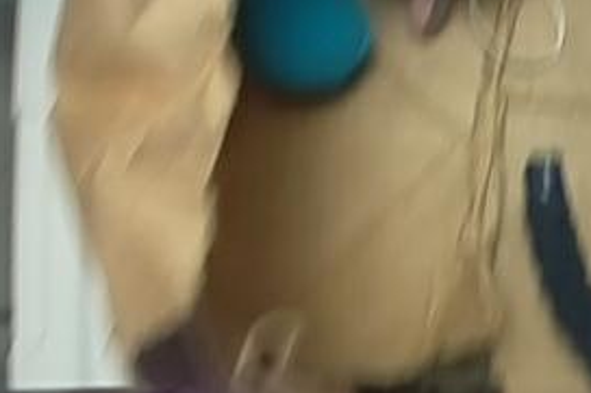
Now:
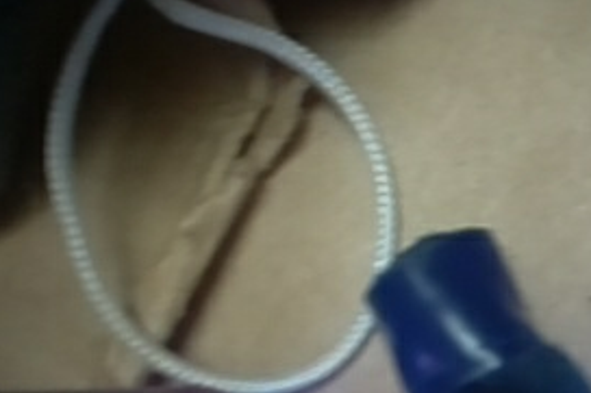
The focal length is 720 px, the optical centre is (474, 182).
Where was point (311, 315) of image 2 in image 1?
[542, 41]
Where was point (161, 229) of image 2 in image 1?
[492, 25]
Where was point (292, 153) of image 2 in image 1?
out of view
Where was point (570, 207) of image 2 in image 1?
out of view
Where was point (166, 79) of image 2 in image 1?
out of view
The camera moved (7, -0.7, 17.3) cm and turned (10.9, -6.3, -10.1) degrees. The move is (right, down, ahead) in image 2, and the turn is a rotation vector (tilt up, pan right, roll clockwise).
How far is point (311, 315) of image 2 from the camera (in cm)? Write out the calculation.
In image 1: (542, 41)
Lens distortion: small
Without the rotation = (542, 41) rotated by (-10.9, 6.3, 10.1) degrees = (633, 199)
Parallax in x = 633 - 311 = 322 px
Pixels from centre = 633 - 474 = 159 px
Depth = (focal length * move right - pixels from centre * move ahead) / parallax = (720 * 7 - 159 * 17.3) / 322 = (5040 - 2750.7) / 322 = 2289.3 / 322 = 7.1 cm
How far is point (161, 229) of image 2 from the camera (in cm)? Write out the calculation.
In image 1: (492, 25)
Lens distortion: small
Without the rotation = (492, 25) rotated by (-10.9, 6.3, 10.1) degrees = (585, 175)
Parallax in x = 585 - 161 = 424 px
Pixels from centre = 585 - 474 = 111 px
Depth = (focal length * move right - pixels from centre * move ahead) / parallax = (720 * 7 - 111 * 17.3) / 424 = (5040 - 1920.3) / 424 = 3119.7 / 424 = 7.4 cm
